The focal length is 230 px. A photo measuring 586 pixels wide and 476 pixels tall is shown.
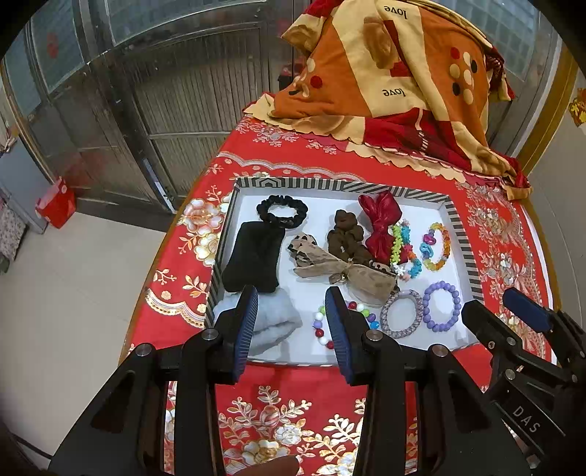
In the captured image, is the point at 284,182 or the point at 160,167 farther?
the point at 160,167

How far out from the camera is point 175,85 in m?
0.615

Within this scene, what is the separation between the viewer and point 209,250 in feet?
0.917

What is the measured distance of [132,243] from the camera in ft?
3.955

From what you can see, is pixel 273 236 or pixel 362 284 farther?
pixel 273 236

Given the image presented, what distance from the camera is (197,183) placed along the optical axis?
32.5cm

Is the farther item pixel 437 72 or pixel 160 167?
pixel 160 167

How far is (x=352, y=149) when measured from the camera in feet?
1.274

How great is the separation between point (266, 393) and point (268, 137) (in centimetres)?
42.0

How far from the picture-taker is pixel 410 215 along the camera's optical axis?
1.009ft

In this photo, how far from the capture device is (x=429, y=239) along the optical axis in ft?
0.932

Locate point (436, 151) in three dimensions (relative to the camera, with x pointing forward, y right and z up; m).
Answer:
(0.384, 0.314, 0.190)

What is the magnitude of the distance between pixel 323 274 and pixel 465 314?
6.02 inches

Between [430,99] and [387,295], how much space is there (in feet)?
1.460

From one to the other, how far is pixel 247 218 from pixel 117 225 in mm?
1543

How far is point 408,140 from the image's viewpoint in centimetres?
38.6

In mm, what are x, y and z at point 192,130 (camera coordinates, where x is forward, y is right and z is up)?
(803, -406, 453)
